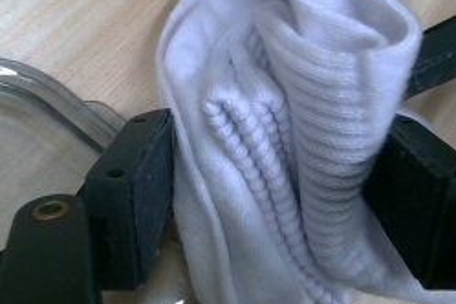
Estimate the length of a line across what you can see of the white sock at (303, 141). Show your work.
Real span ≈ 4.9 cm
Edge pixels: (176, 163), (389, 127)
Apparent span = sqrt((389 - 176)^2 + (163 - 127)^2) = 216 px
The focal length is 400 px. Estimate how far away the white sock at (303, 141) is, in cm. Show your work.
Depth = focal length * real span / apparent span = 400 * 4.9 / 216 = 9.1 cm
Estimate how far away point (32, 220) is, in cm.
6.4
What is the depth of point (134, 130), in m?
0.086
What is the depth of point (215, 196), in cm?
9.2
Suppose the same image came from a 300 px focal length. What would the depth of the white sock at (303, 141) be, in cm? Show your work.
Depth = focal length * real span / apparent span = 300 * 4.9 / 216 = 6.8 cm
